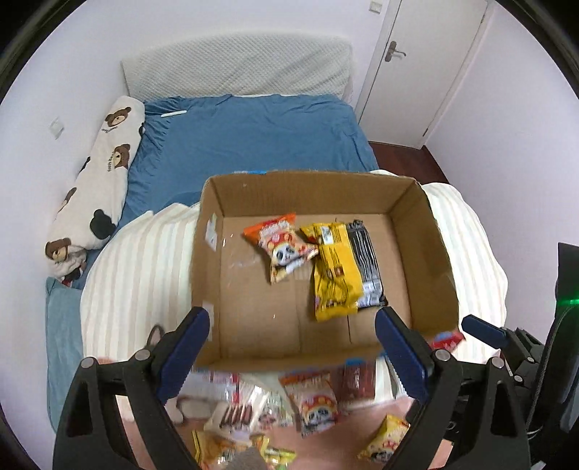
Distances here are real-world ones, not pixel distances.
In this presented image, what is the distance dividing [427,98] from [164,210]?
2.05 m

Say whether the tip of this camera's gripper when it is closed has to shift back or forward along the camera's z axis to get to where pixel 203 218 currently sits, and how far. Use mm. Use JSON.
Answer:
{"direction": "forward", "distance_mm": 146}

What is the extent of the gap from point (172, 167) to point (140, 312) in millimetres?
798

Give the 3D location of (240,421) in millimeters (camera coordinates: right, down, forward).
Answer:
(-68, 250, 233)

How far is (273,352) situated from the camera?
0.29 metres

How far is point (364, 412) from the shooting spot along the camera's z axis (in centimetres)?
26.2

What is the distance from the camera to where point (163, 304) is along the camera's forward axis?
11.67 inches

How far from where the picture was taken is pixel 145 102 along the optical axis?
1.02 m

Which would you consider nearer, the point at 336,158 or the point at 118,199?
the point at 118,199

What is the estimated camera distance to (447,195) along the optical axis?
0.43 meters

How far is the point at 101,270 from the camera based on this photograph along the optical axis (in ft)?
1.05

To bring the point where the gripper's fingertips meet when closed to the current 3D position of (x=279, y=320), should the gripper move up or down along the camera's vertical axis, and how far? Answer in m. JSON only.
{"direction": "down", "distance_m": 0.078}

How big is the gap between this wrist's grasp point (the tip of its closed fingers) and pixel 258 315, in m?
0.20

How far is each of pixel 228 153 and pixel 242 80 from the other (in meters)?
0.63

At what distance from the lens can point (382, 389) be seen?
10.94 inches

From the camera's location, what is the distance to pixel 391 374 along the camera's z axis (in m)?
0.29

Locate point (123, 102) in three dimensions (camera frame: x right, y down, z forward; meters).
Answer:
(-0.939, -0.805, 0.805)

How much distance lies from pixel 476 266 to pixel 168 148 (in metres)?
1.27

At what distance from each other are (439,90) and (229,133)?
5.695 feet

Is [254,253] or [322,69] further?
[322,69]

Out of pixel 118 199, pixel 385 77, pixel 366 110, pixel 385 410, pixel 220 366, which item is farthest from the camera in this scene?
pixel 366 110

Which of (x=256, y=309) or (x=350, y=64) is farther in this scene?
(x=350, y=64)

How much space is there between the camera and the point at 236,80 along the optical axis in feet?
3.58

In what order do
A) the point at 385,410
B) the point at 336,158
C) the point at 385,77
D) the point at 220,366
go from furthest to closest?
1. the point at 385,77
2. the point at 336,158
3. the point at 385,410
4. the point at 220,366

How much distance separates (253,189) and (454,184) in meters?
2.05

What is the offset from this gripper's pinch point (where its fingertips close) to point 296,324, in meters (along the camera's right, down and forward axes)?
(0.011, 0.084, 0.184)

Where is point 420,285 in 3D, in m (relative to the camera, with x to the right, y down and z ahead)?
(0.214, 0.067, 0.314)
